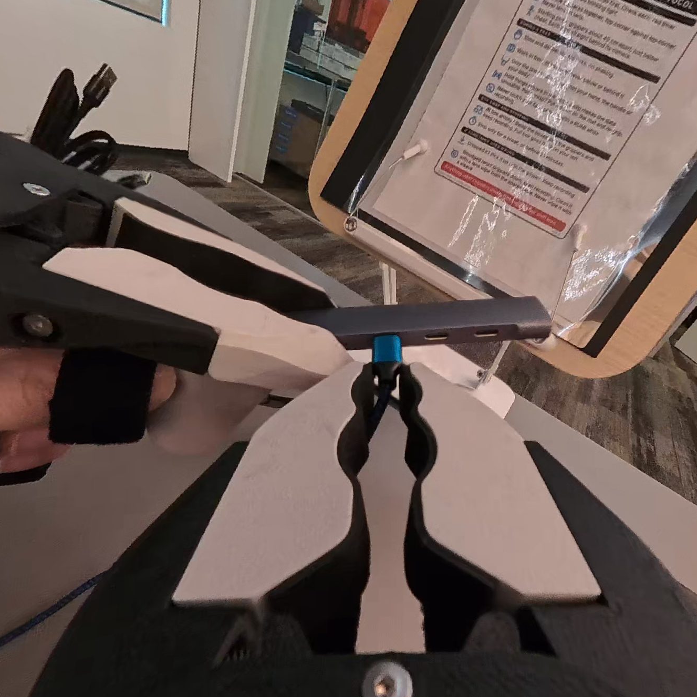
Prompt: Tell me the distance from the viewpoint to the blue usb-c plug at pixel (387, 349). (Unit: centimeters) Return JSON.
Response: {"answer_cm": 14.3}

Prompt: How much depth separates pixel (371, 474) from pixel (572, 403)? (Unit: centimeters) Return JSON.
Response: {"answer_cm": 180.1}

Prompt: Say the depth of pixel (265, 239). (Unit: centimeters) Return JSON.
Response: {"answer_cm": 66.7}

Prompt: Estimate the camera's range to the hub at pixel (440, 320). (Unit: centimeters) Return JSON.
Response: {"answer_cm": 15.1}

Prompt: In this picture, how far from the camera is pixel (224, 605)? (Unit: centimeters) Return JSON.
Response: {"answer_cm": 6.2}

Prompt: is pixel (209, 166) more distant from the lens than pixel (164, 477)
Return JSON.
Response: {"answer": true}

Prompt: What's the distance to pixel (58, 89) from the camera position? (Unit: centimeters) Return JSON.
Response: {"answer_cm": 34.9}

Prompt: Next, the distance between the blue usb-c plug at pixel (387, 349) and the hub at pixel (440, 320). (Unit: centimeters) Return JSON.
Response: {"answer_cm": 2.4}

